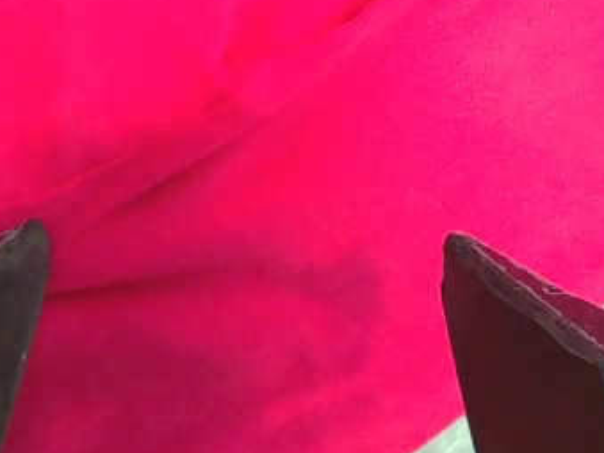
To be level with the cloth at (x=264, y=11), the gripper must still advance 65 millimeters.
